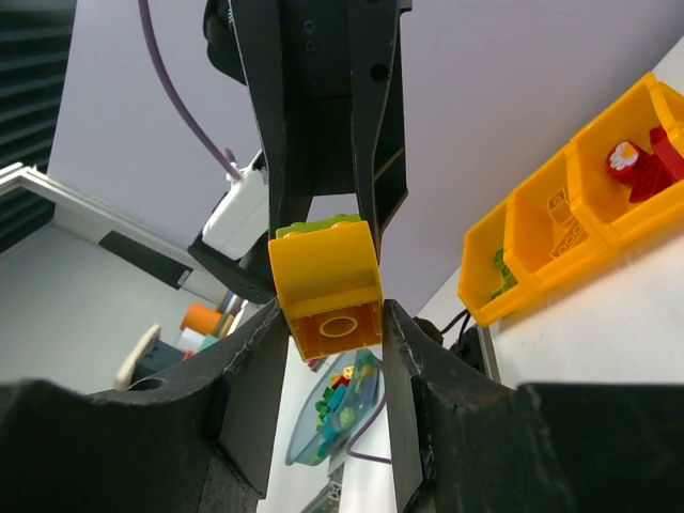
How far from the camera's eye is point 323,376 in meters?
1.243

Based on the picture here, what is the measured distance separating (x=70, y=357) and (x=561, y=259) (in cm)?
338.2

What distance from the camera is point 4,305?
3045 mm

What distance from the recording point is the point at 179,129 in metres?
0.804

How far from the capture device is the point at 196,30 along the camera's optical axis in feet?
2.297

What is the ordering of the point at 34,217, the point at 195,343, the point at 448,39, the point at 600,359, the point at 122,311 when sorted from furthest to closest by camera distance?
the point at 34,217, the point at 122,311, the point at 195,343, the point at 448,39, the point at 600,359

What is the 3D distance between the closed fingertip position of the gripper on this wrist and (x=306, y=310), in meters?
0.023

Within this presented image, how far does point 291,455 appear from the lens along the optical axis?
3.498 feet

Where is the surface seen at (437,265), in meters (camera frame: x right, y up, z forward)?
(0.188, -0.024, 0.907)

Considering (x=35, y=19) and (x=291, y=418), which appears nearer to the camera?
(x=291, y=418)

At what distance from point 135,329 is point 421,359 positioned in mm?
3580

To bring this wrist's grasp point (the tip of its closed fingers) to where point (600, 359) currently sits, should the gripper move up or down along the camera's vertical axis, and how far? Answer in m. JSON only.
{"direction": "down", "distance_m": 0.098}

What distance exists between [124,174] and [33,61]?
144.50 inches

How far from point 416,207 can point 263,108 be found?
0.692m

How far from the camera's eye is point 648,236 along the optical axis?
18.75 inches

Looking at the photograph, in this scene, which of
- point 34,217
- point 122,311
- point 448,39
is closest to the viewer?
point 448,39

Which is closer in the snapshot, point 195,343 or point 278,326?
point 278,326

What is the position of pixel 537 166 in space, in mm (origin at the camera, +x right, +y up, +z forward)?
(342, 162, 764)

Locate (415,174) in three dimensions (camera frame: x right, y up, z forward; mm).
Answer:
(125, 154, 807)

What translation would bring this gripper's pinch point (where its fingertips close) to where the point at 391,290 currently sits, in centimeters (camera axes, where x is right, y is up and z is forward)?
(10.0, -6.3, 81.0)

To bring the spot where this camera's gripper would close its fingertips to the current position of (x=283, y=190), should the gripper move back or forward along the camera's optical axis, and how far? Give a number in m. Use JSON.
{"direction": "forward", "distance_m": 0.027}

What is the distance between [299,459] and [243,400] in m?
1.088

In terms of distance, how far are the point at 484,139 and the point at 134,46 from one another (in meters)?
0.645

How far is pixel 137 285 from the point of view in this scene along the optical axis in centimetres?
348.7

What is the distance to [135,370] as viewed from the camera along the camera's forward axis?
2.553 meters

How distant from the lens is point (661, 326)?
1.350ft

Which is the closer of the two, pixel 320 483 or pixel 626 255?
pixel 626 255
